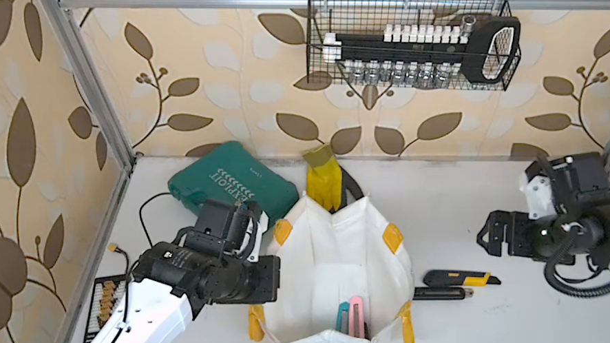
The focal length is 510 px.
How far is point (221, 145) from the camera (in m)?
1.184
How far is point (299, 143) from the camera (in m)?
1.228
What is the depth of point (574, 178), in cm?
62.9
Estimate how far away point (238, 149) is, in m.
1.208
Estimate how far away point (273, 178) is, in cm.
114.3
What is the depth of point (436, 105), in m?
1.141
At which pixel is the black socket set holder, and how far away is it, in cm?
(429, 54), 86.0 cm
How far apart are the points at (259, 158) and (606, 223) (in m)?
0.853
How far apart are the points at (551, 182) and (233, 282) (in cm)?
42.0
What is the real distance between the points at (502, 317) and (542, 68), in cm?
52.1
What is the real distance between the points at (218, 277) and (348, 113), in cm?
67.6
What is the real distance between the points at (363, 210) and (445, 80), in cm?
27.3
